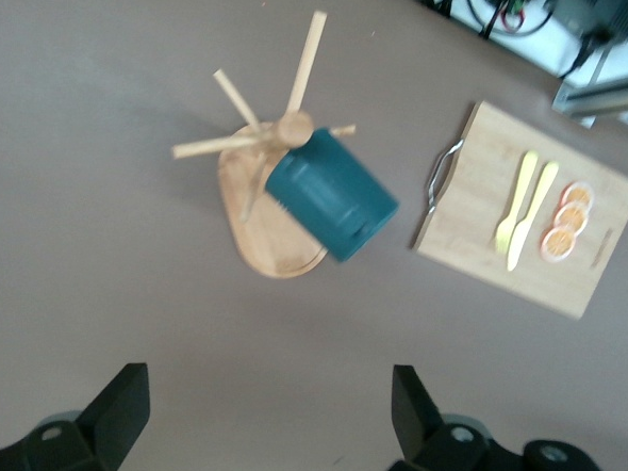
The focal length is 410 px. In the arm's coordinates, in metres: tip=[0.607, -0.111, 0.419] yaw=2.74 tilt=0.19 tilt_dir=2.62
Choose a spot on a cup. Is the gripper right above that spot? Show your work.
Cup: at (330, 195)
Spot straight below the gripper: (232, 245)
Error right in the picture ≈ 0.068 m
Error up in the picture ≈ 0.073 m
Picture right, in the arm's axes = (cos(yaw), sin(yaw)) = (cos(2.74), sin(2.74)) = (-0.920, 0.391)
Picture up, in the arm's axes = (-sin(yaw), cos(yaw)) = (-0.391, -0.920)
Move = error right × picture right + error up × picture up = 0.068 × (-0.920, 0.391) + 0.073 × (-0.391, -0.920) = (-0.091, -0.041) m
Target = tip + move = (0.607, -0.111) + (-0.091, -0.041) = (0.516, -0.152) m
Distance to move = √((-0.091)² + (-0.041)²) = 0.100 m
Lined up (within 0.02 m)? 0.100 ≥ 0.02, so no
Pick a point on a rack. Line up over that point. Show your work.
Rack: at (262, 242)
Spot straight below the gripper: (232, 245)
Error right in the picture ≈ 0.041 m
Error up in the picture ≈ 0.004 m
Picture right, in the arm's axes = (cos(yaw), sin(yaw)) = (cos(2.74), sin(2.74)) = (-0.920, 0.391)
Picture up, in the arm's axes = (-sin(yaw), cos(yaw)) = (-0.391, -0.920)
Move = error right × picture right + error up × picture up = 0.041 × (-0.920, 0.391) + 0.004 × (-0.391, -0.920) = (-0.039, 0.012) m
Target = tip + move = (0.607, -0.111) + (-0.039, 0.012) = (0.568, -0.099) m
Distance to move = √((-0.039)² + 0.012²) = 0.041 m
Already lined up (within 0.02 m)? 0.041 ≥ 0.02, so no
